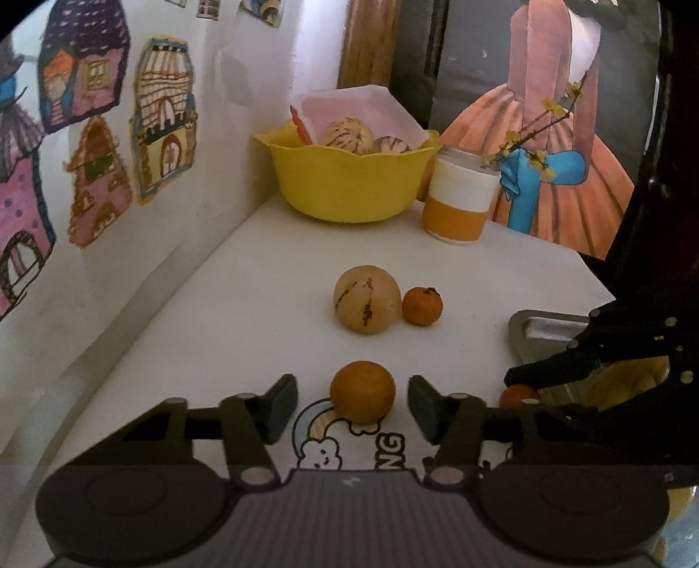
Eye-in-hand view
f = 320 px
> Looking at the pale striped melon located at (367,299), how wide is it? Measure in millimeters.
roughly 45 mm
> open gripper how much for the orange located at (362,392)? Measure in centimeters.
roughly 3.2 cm
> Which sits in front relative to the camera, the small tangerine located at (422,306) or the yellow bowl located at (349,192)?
the small tangerine
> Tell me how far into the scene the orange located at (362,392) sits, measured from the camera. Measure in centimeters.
roughly 14.7 cm
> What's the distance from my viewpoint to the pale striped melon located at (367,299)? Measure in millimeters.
roughly 199 mm
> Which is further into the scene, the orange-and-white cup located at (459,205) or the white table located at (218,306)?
the orange-and-white cup
